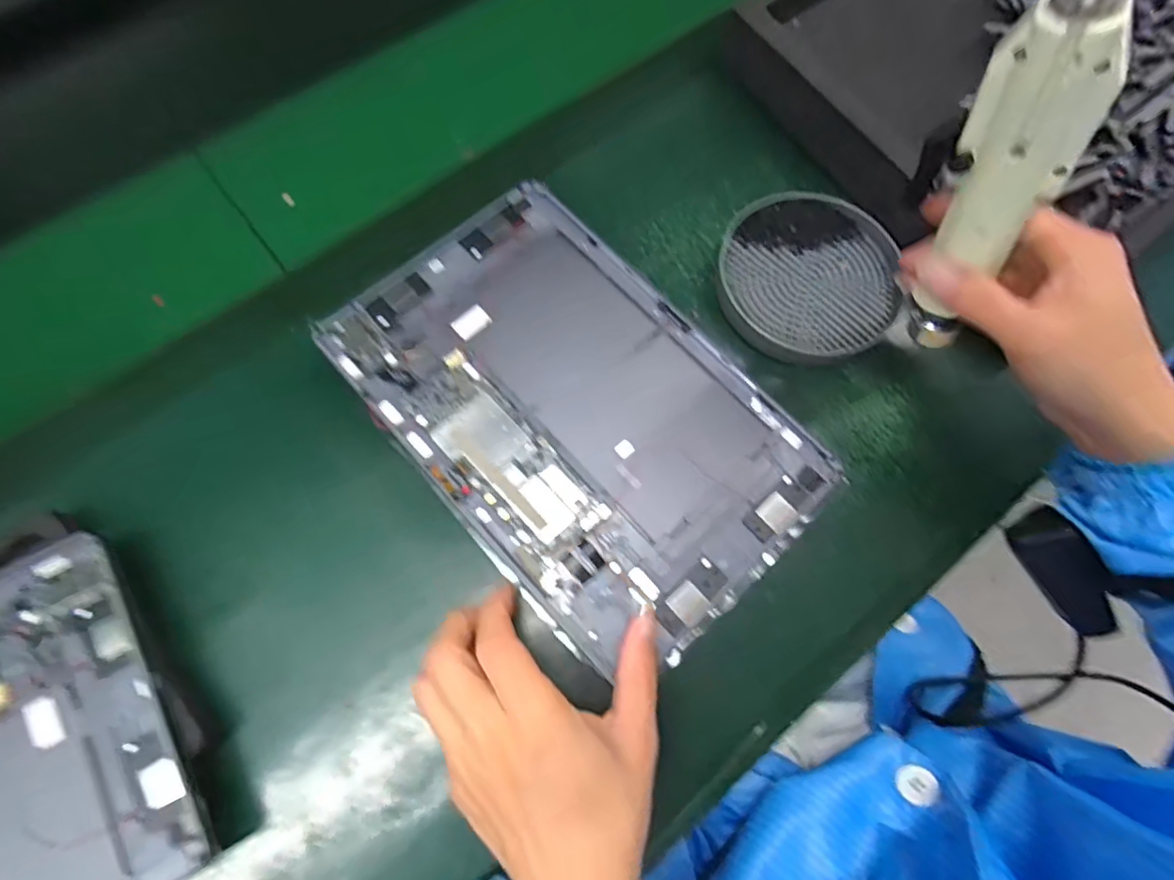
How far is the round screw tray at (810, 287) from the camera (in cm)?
38.1
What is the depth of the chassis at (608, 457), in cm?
33.1
